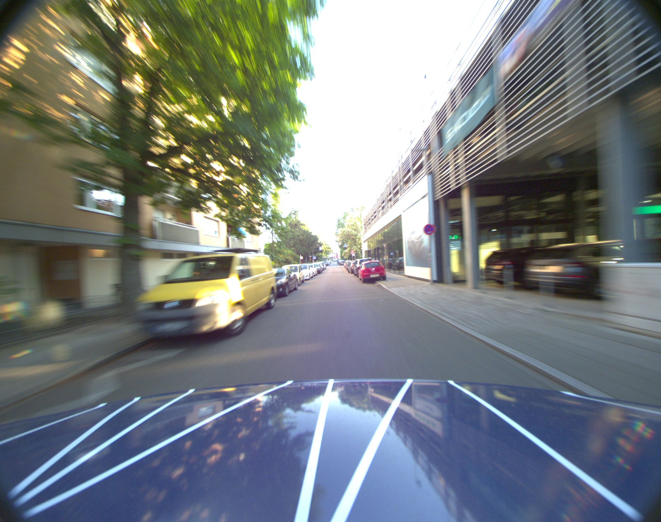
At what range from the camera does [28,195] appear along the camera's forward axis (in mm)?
7393

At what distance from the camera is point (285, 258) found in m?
34.3

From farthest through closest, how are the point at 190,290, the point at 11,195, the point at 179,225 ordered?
the point at 179,225, the point at 11,195, the point at 190,290

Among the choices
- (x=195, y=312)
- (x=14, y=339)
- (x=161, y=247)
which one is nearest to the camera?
(x=195, y=312)

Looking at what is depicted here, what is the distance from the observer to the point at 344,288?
1364cm

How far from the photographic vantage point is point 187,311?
174 inches

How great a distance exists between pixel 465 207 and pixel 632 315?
673cm

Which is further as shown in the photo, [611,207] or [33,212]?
[33,212]

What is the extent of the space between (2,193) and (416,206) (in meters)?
16.7

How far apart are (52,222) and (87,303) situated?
10.3 ft

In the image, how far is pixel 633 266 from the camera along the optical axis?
4507 mm

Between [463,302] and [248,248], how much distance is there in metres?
22.6

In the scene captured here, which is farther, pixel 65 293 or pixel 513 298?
pixel 65 293

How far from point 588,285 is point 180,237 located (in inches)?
709

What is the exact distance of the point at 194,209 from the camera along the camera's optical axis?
9.35m

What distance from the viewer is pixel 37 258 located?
8783 millimetres

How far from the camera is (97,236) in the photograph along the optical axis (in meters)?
9.47

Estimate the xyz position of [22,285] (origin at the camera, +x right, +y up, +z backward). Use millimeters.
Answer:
(-9484, -659, -7124)

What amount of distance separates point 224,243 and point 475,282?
1878 centimetres

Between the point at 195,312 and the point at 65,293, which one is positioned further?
the point at 65,293

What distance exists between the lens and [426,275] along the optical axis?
13.2 m

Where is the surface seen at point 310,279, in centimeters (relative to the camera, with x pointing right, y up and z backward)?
(-207, -152, -2271)

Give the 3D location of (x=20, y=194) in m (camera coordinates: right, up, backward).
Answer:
(-9.66, 2.14, -7.19)
